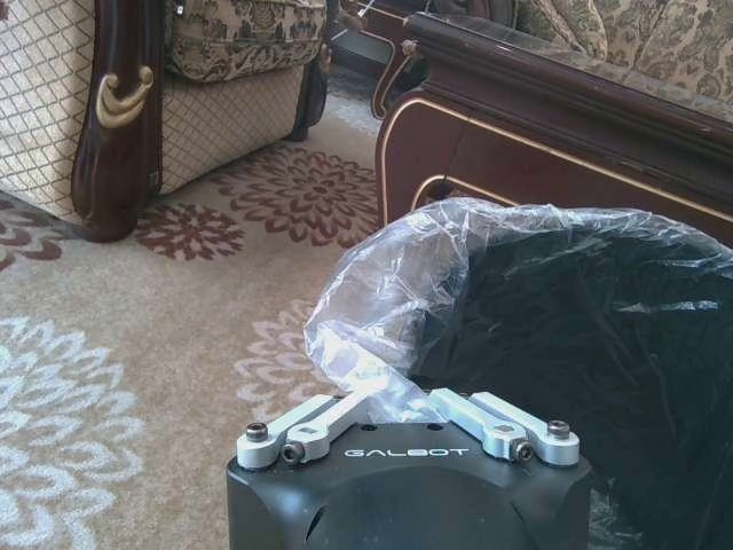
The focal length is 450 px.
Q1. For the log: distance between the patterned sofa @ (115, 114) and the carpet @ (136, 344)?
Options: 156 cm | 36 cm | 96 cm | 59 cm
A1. 36 cm

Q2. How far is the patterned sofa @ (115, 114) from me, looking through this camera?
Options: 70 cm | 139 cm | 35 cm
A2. 70 cm

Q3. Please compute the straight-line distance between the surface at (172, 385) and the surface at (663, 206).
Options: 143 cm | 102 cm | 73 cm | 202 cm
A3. 73 cm

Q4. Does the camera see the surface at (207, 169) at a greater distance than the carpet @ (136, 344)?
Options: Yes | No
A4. Yes

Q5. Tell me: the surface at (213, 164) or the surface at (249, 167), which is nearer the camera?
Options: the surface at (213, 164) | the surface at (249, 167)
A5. the surface at (213, 164)

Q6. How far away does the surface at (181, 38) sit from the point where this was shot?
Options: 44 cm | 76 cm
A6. 76 cm

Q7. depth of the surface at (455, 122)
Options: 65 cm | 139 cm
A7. 65 cm

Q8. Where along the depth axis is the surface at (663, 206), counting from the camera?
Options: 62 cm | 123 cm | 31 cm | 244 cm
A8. 62 cm

